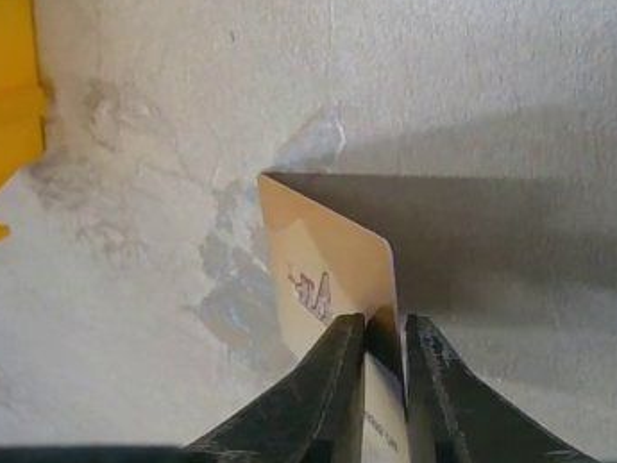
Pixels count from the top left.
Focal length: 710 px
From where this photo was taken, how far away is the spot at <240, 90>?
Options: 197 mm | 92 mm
197 mm
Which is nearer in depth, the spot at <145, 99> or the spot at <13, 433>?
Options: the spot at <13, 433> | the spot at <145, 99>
the spot at <145, 99>
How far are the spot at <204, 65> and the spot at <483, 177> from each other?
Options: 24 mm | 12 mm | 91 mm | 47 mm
91 mm
